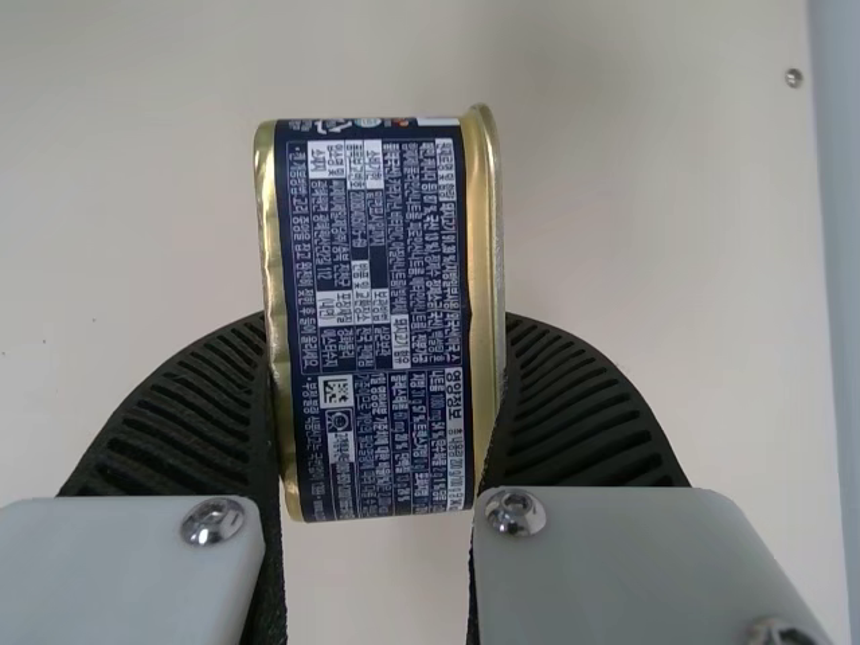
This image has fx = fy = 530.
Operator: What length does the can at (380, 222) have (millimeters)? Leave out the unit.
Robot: 77
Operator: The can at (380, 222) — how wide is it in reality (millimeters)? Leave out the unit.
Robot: 45
